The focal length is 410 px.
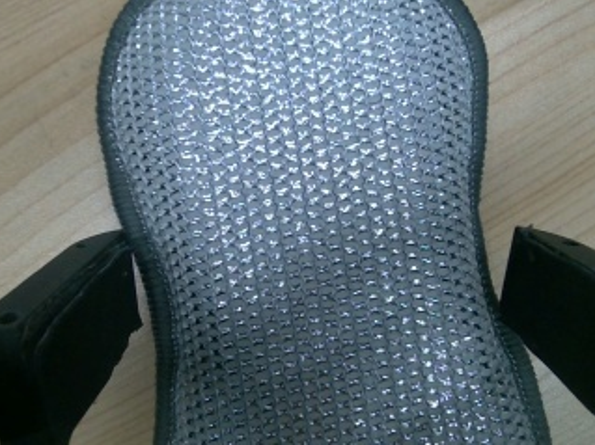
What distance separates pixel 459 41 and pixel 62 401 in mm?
113

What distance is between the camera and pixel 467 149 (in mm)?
101

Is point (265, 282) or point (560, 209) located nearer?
point (265, 282)

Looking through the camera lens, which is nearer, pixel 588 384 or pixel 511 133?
pixel 588 384

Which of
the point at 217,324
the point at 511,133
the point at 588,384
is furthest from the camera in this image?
the point at 511,133

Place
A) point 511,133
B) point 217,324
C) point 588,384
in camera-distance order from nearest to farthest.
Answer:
point 588,384
point 217,324
point 511,133

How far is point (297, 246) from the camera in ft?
0.27

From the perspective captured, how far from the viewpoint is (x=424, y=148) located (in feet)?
0.32

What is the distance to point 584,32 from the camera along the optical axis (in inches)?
4.54

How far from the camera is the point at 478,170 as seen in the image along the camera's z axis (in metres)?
0.10

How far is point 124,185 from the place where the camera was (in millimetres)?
83

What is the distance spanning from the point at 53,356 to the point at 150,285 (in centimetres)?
2.5

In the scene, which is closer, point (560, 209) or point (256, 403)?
point (256, 403)

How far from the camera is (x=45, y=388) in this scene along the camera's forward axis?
0.06 metres

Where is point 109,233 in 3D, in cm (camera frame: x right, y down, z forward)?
(-4.0, 0.2, 8.5)

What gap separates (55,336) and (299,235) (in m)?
0.05

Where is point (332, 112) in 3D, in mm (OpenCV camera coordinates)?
(8, -26, 95)

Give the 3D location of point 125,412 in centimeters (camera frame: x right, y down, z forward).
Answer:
(-4.9, 5.4, 11.2)

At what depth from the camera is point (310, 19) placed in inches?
3.29

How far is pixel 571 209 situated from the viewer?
115mm

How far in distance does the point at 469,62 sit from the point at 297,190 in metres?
0.06

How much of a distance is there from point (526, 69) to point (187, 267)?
4.16 inches
